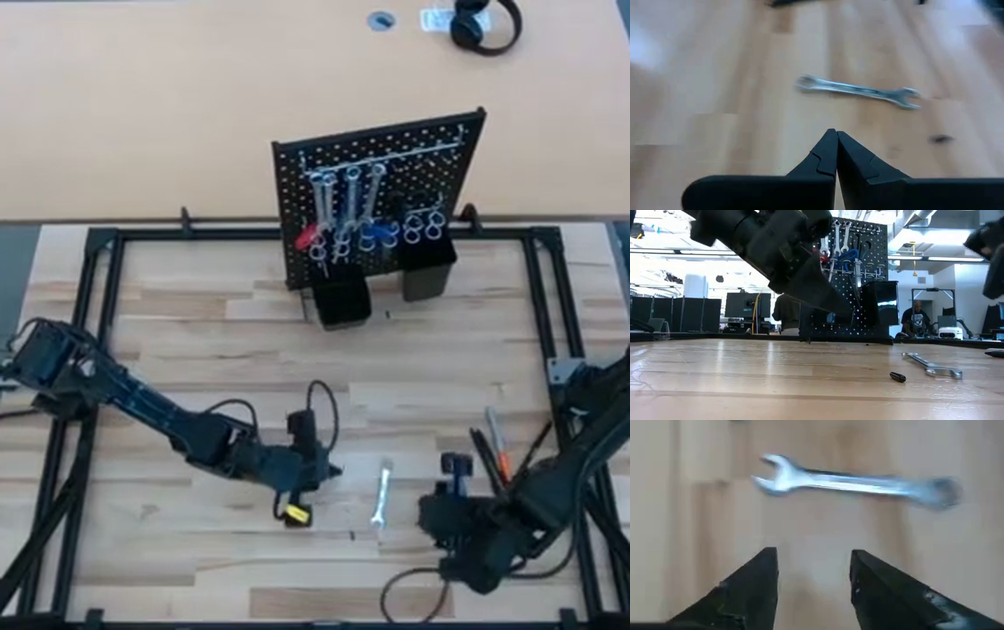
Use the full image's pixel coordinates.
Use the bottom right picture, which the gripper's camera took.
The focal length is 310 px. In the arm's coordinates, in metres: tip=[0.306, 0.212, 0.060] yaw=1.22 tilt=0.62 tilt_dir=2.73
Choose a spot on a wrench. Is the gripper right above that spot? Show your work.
Wrench: at (857, 482)
Where the gripper would land: (797, 573)
Offset right in the image ≈ 0.036 m
Offset up in the image ≈ 0.055 m
Image right, in the arm's axes = (cos(yaw), sin(yaw)) = (cos(1.22), sin(1.22)) = (0.344, 0.939)
Image up, in the arm's axes = (-sin(yaw), cos(yaw)) = (-0.939, 0.344)
Move = offset right × image right + offset up × image up = 0.036 × (0.344, 0.939) + 0.055 × (-0.939, 0.344) = (-0.039, 0.053) m
Target = tip + move = (0.306, 0.212) + (-0.039, 0.053) = (0.267, 0.265) m
Distance to move = √((-0.039)² + 0.053²) = 0.066 m
Lined up (within 0.02 m)? 0.066 ≥ 0.02, so no
